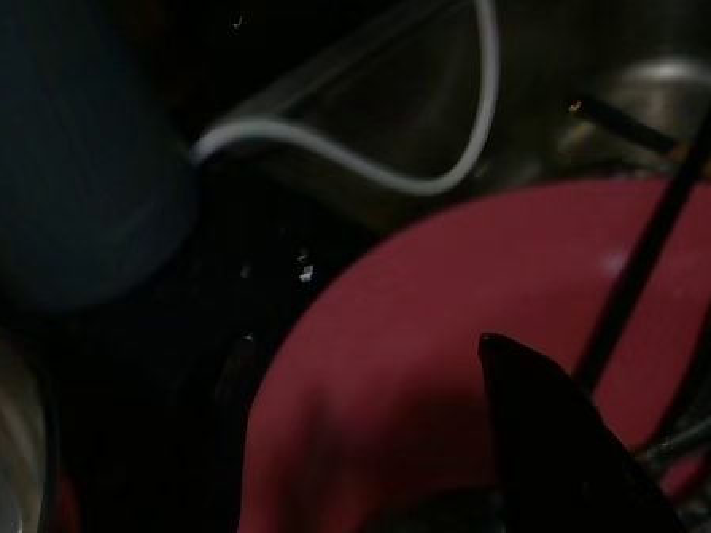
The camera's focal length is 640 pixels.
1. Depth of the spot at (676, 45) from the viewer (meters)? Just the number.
0.642
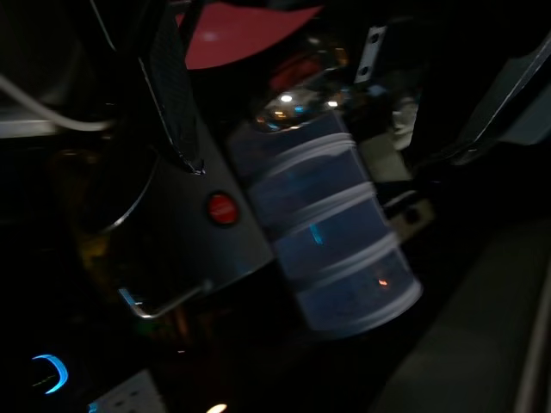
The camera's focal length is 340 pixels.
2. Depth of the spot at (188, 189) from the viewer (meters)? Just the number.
0.408
